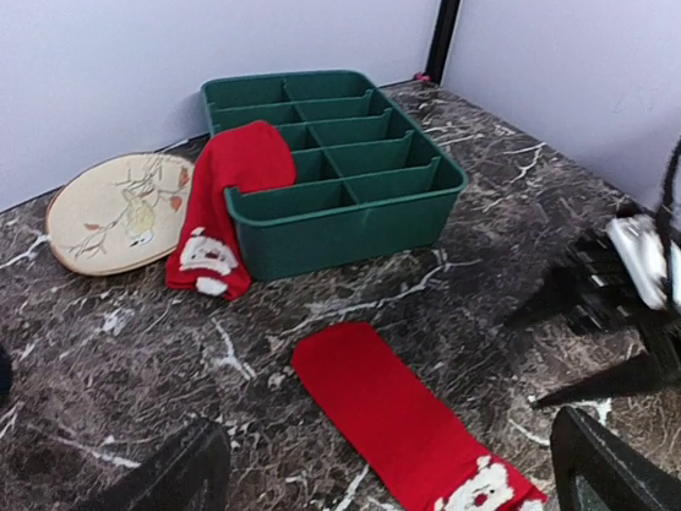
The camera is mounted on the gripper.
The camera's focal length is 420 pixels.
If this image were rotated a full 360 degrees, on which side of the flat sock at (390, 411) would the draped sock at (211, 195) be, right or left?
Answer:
left
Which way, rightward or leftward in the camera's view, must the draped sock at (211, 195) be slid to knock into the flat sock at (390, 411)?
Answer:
rightward
